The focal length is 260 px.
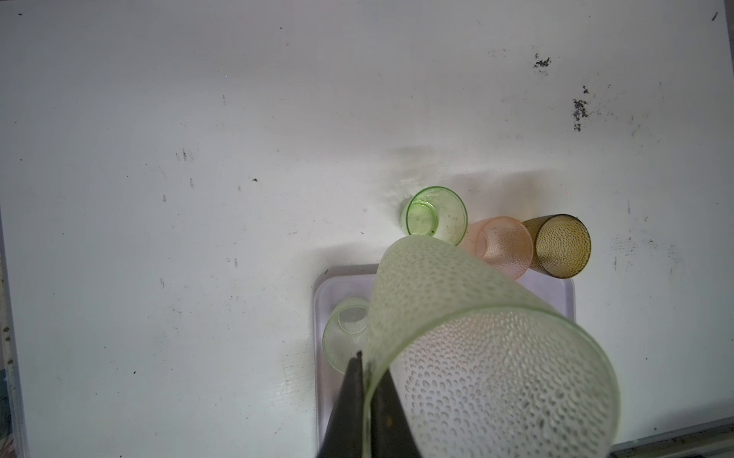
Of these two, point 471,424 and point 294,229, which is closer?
point 471,424

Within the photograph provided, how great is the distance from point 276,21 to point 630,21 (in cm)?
55.1

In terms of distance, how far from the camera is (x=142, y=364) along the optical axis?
34.3 centimetres

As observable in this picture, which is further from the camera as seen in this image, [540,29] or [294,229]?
[540,29]

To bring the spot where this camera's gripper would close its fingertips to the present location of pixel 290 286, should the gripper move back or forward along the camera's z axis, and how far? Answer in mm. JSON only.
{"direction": "forward", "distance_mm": 266}

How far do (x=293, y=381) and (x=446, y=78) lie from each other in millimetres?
462

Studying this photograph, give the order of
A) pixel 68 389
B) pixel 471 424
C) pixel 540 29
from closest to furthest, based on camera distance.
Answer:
pixel 471 424 → pixel 68 389 → pixel 540 29

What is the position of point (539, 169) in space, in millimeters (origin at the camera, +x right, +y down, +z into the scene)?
(265, -77, 393)

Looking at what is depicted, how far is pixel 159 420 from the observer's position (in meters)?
0.344

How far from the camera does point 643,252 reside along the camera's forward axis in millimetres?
405

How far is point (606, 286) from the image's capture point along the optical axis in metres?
0.399

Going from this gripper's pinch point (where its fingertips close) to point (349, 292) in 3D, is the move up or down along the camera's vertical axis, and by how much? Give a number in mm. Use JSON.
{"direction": "down", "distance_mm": 39}

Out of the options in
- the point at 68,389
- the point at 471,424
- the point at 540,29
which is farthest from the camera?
the point at 540,29

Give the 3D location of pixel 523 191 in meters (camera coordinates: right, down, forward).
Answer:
(0.238, -0.045, 0.391)

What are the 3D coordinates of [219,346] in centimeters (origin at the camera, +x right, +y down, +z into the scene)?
(-19.9, 15.7, 35.2)

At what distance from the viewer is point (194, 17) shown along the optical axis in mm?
357

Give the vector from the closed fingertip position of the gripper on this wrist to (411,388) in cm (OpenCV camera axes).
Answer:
(2.2, 2.3, 2.9)

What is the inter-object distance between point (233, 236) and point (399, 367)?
307 millimetres

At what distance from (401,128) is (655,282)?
0.459 meters

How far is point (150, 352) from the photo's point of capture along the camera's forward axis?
34.5cm

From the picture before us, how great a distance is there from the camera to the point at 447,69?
1.260 feet

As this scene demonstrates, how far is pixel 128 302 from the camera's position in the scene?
34.3 cm

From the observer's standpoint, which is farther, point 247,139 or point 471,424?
point 247,139

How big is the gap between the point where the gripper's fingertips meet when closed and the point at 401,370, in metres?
0.041

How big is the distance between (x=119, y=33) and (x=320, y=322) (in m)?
0.458

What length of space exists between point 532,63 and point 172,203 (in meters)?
0.557

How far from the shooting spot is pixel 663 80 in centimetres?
41.2
